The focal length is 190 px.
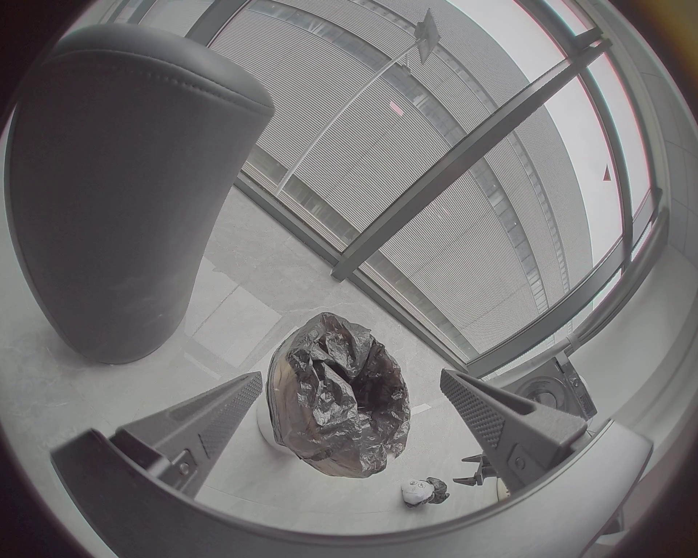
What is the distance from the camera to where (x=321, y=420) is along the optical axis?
0.601 ft

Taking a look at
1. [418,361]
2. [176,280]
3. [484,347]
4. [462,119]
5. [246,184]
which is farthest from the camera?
[484,347]

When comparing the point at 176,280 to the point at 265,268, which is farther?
the point at 265,268

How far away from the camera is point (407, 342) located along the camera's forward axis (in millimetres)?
1042

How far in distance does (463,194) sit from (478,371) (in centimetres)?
144.4

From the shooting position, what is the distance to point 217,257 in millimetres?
509

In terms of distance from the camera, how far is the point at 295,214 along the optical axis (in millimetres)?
929

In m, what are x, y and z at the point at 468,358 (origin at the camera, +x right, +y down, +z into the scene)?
(1.045, 0.704, 1.431)

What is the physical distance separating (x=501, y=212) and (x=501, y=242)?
6.75 inches

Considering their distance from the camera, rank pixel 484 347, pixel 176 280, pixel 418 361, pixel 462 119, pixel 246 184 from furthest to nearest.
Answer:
pixel 484 347 → pixel 418 361 → pixel 246 184 → pixel 462 119 → pixel 176 280

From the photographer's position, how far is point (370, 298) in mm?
1061

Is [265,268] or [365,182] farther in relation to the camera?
[365,182]

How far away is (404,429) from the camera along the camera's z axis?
0.845 ft

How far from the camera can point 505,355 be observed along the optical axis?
1.224 metres

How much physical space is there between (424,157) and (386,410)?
3.032ft

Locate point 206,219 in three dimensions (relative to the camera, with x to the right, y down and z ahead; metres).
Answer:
(-0.150, -0.062, 0.162)

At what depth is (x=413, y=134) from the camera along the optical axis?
0.666 meters

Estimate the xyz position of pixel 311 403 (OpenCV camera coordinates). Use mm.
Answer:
(-44, 142, 191)

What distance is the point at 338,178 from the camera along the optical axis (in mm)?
818

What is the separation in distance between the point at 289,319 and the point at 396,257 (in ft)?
2.128

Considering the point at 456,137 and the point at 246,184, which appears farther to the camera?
the point at 246,184

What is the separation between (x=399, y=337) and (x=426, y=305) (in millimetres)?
298

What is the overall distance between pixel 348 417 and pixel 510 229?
1136mm
